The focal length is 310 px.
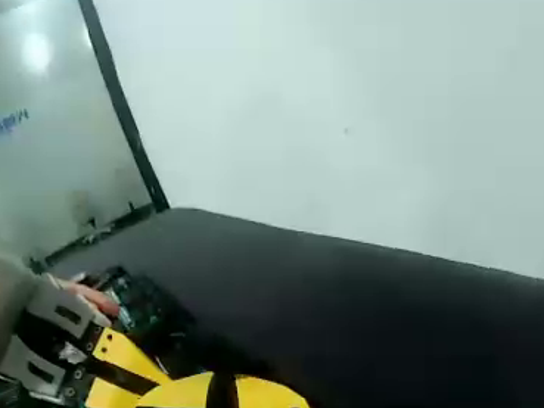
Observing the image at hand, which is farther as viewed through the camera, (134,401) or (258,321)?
(258,321)

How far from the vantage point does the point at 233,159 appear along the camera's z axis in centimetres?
61.3

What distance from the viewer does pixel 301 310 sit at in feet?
1.043

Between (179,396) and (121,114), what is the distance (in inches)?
42.97

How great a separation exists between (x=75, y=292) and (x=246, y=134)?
16.71 inches

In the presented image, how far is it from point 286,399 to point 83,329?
0.145 metres

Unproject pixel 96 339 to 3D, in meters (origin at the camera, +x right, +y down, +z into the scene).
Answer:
(-0.105, 0.082, 0.153)

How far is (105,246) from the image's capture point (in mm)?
761

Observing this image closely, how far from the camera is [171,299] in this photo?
0.399 m

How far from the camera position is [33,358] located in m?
0.134

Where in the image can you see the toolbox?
(120, 299)

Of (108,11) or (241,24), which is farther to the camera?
(108,11)

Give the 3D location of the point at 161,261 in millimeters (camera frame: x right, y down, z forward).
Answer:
(-208, 108, 552)

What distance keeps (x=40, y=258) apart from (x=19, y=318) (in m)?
0.958

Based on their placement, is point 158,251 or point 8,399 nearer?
point 8,399

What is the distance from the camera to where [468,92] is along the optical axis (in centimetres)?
24.6

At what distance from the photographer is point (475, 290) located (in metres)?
0.262

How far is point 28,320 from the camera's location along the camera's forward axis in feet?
0.501
